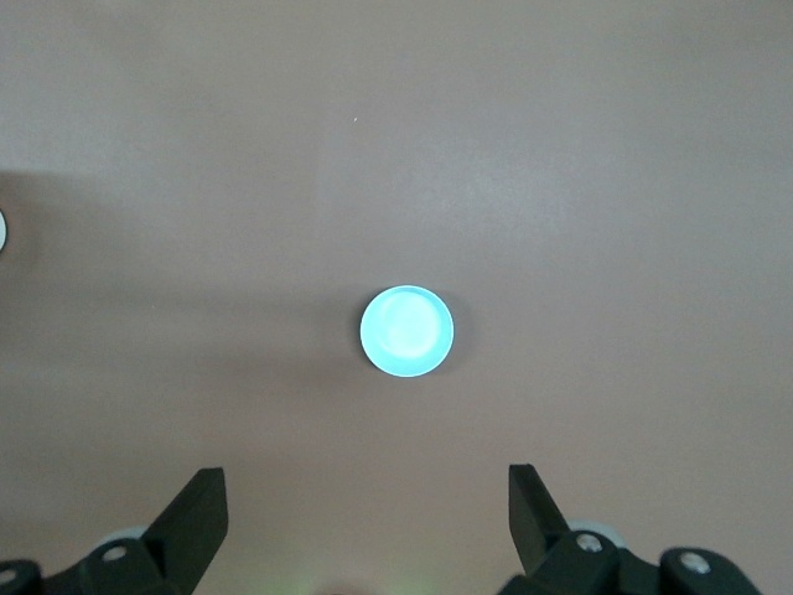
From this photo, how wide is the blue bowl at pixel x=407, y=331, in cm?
12.4 cm
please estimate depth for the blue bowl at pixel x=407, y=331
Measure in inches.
25.6 in
